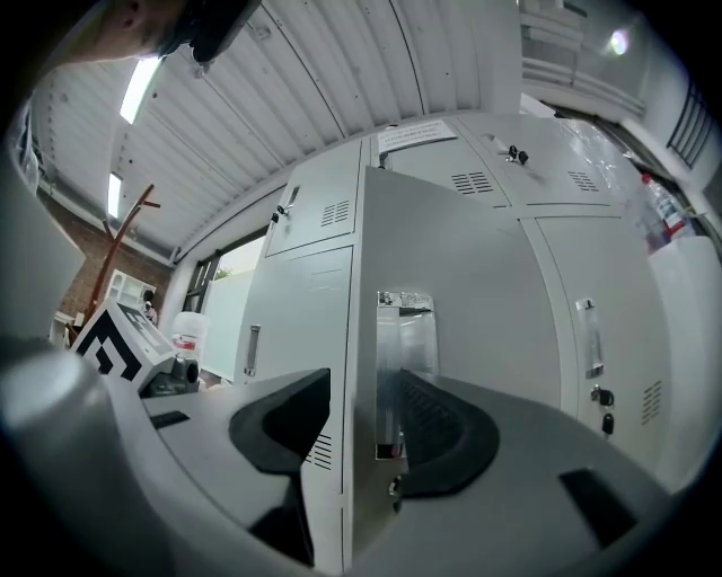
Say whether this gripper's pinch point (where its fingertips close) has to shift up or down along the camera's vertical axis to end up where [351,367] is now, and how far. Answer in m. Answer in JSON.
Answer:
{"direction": "down", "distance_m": 0.062}

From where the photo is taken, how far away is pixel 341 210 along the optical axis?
1.180ft

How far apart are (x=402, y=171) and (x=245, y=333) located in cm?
51.1

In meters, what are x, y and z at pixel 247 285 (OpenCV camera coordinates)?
(-1.293, -0.017, 1.688)

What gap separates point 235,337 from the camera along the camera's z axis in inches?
58.43

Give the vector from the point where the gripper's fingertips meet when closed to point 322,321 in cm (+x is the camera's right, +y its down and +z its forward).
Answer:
(-6.1, 0.4, 16.6)

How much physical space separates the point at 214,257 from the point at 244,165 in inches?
70.88

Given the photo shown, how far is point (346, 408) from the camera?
8.24 inches

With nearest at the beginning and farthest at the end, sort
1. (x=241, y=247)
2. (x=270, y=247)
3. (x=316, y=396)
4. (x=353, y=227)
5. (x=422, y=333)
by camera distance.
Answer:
(x=316, y=396) < (x=422, y=333) < (x=353, y=227) < (x=270, y=247) < (x=241, y=247)

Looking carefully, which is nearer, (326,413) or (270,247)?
(326,413)

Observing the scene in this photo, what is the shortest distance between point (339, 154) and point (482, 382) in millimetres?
661

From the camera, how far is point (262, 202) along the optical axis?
1638 millimetres

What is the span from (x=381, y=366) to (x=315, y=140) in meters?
1.907

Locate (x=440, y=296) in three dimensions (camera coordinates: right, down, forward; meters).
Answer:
(0.057, 0.007, 0.120)

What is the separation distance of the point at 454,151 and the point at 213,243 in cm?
330.4

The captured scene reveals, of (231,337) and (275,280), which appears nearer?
(275,280)

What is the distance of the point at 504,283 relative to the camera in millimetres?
128

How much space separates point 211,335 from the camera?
67.57 inches

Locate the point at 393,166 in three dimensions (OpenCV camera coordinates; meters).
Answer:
(0.071, -0.292, 0.357)

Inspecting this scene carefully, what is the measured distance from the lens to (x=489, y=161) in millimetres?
266

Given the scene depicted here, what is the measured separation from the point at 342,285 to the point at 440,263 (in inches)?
7.30

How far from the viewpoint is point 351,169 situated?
0.415 meters

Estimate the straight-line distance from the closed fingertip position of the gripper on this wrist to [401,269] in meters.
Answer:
0.075

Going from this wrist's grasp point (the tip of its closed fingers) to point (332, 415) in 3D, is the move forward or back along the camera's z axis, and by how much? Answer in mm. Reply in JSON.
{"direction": "forward", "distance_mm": 105}

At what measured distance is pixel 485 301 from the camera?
12.3 cm

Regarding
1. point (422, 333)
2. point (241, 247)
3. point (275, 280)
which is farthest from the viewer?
point (241, 247)

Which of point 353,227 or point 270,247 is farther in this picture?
point 270,247
